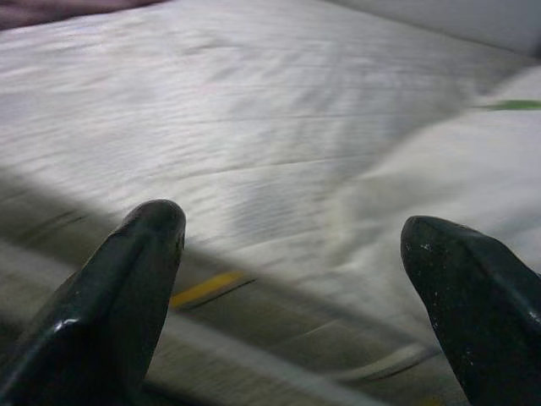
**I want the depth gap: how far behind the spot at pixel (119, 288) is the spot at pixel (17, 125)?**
24.9 cm

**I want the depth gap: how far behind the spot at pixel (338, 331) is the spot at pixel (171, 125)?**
10.3 cm

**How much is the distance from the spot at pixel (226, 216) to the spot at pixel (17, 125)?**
21.0 cm

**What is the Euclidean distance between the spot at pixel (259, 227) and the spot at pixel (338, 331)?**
9.9 cm

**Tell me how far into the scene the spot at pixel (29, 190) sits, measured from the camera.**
29.2 cm

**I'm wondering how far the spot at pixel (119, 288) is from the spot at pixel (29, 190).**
29.4 cm

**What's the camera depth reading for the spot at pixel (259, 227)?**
27.9 cm

